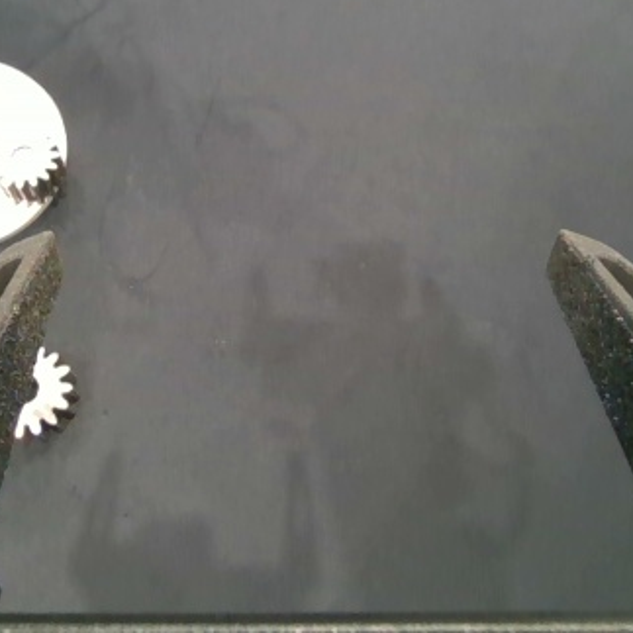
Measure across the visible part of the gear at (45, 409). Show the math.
Real size ≈ 4.1 cm
Endpoints: (37, 436), (59, 363)
Size in pixels = sqrt((59 - 37)^2 + (436 - 363)^2) = 76 px
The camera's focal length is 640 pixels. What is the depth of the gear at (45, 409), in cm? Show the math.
Distance from the camera = focal length * real size / size in pixels = 640 * 4.1 / 76 = 34.5 cm
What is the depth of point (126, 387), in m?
0.376
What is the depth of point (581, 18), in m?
0.501
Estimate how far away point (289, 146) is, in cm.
43.8
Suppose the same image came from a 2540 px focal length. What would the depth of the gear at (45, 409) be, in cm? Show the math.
Distance from the camera = focal length * real size / size in pixels = 2540 * 4.1 / 76 = 137.0 cm
